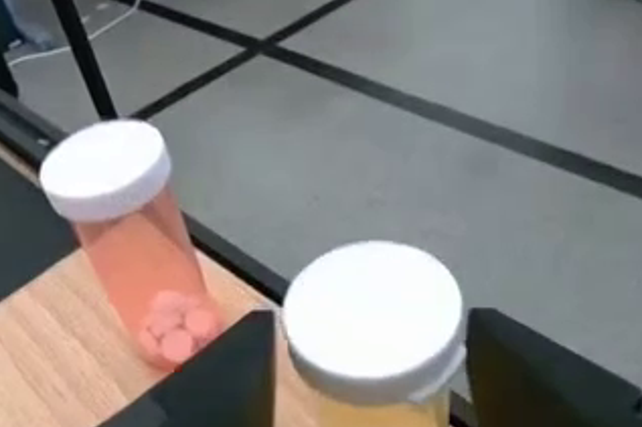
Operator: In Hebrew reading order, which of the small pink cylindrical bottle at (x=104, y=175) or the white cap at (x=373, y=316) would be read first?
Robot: the white cap
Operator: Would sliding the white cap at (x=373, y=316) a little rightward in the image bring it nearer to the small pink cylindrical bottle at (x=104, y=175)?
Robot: no
